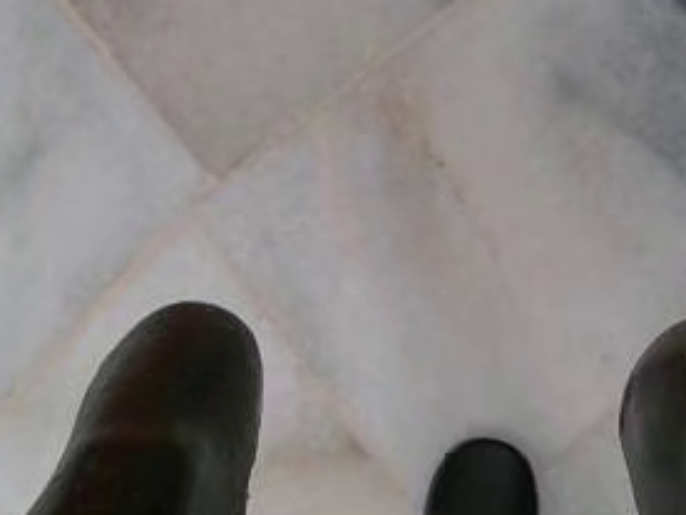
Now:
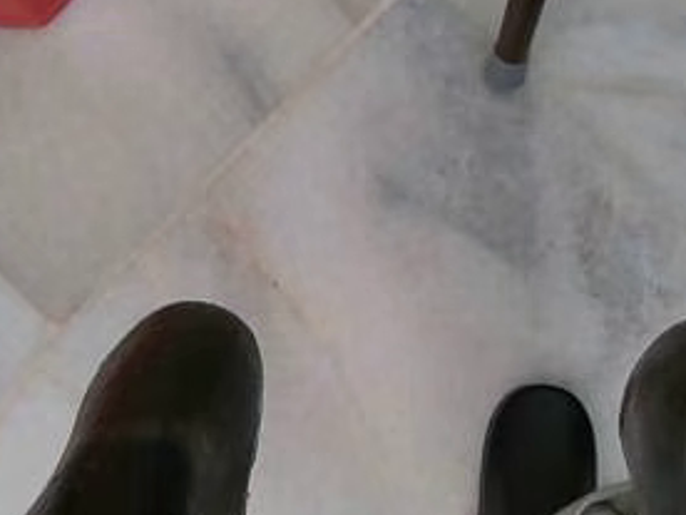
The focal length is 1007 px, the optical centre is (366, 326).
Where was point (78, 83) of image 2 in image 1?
out of view
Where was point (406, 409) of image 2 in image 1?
[557, 303]
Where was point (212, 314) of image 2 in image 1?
on the gripper
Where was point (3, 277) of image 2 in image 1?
[168, 124]
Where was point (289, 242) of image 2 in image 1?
[460, 125]
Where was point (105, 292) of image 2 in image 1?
[269, 151]
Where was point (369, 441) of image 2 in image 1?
[516, 330]
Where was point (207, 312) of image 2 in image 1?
on the gripper
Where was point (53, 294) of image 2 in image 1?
[216, 147]
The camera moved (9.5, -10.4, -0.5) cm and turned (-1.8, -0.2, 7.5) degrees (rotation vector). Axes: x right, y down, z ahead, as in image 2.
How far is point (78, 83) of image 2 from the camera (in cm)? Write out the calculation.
Match in image 1: out of view, so can't triangulate
Estimated depth ≈ 67.5 cm
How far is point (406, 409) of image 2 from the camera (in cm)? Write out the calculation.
Match in image 1: (557, 303)
Lens distortion: small
Without the rotation = (557, 303) rotated by (1.8, 0.2, -7.5) degrees = (554, 246)
Parallax in y = 246 - 409 = -163 px
Pixels from centre = 246 - 326 = -80 px
Depth = (focal length * move down - pixels from centre * move ahead) / parallax = (1007 * (-10.4) - (-80) * (-0.5)) / (-163) = (-10472.8 - 40) / (-163) = -10512.8 / (-163) = 64.5 cm
